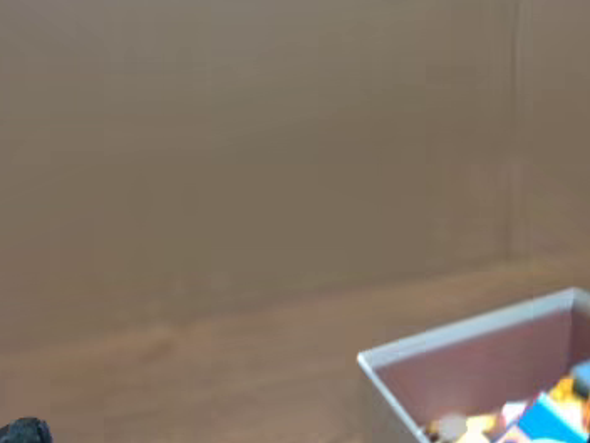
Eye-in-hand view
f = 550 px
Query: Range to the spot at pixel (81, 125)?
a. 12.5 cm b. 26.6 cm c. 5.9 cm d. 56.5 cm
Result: d.
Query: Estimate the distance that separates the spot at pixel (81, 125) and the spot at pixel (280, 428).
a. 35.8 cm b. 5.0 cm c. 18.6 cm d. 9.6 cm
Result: a.
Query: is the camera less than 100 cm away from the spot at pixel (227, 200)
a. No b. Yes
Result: b.
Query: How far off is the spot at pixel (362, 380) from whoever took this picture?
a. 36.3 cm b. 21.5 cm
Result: a.
